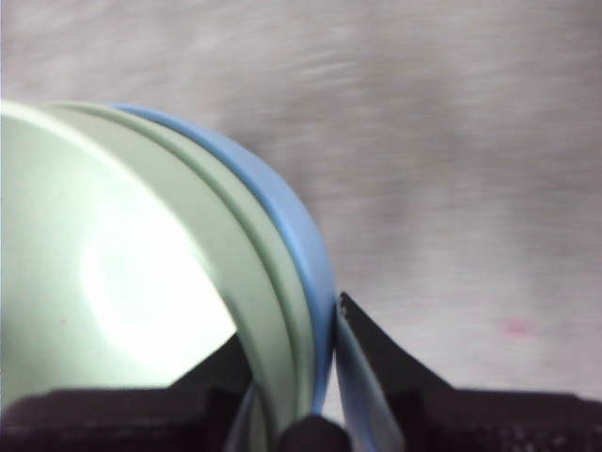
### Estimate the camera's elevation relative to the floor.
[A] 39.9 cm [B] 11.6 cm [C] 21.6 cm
[C] 21.6 cm

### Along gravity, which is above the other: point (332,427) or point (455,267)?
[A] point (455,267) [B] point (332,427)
[B] point (332,427)

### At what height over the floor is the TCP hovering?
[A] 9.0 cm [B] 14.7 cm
[A] 9.0 cm

